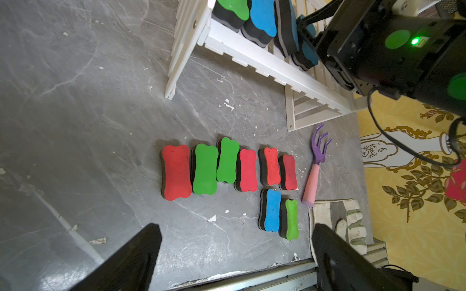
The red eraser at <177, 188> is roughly 3.5 cm across.
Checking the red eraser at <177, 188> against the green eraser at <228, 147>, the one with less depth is the red eraser.
